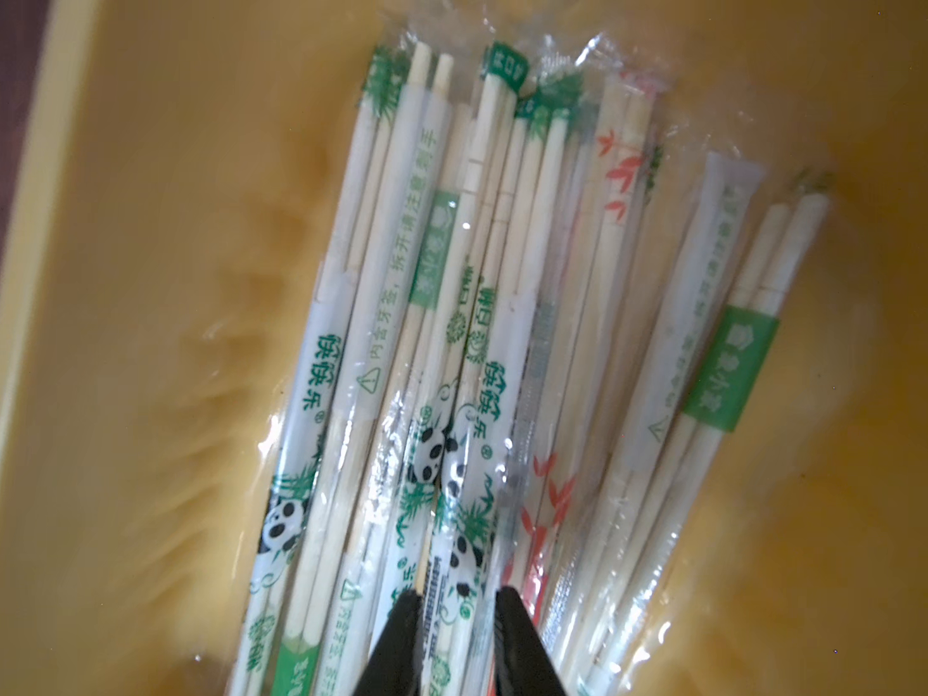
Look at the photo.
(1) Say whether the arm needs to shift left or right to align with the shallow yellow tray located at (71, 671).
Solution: Left
